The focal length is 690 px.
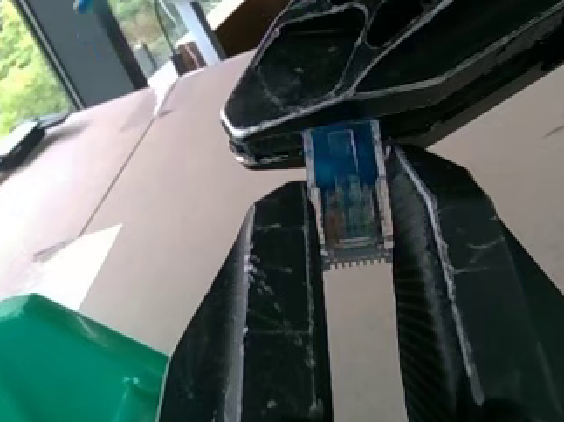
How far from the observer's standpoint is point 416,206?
0.275ft

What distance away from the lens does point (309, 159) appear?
95 millimetres

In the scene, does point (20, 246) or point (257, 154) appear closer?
point (257, 154)

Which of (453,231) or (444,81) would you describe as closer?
(453,231)

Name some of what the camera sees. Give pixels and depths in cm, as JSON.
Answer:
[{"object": "plug", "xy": [344, 192], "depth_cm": 9.5}]

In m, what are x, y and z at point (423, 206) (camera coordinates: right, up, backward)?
(0.017, 0.001, -0.081)

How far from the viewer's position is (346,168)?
3.71 inches

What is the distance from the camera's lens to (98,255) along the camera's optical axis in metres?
0.399

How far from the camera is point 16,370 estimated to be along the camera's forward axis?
0.214 m

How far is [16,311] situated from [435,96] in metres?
0.153

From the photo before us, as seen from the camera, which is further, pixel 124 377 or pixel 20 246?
pixel 20 246

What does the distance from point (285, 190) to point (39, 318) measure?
0.140 m

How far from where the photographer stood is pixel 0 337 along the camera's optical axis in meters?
0.208

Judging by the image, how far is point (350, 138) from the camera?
0.095 meters

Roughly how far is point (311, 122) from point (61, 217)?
1.335 ft

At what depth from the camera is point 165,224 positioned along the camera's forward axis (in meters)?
0.399

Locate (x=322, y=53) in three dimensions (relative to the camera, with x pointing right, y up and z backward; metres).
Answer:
(0.006, 0.023, -0.100)

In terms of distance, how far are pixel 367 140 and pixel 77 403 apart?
0.522ft
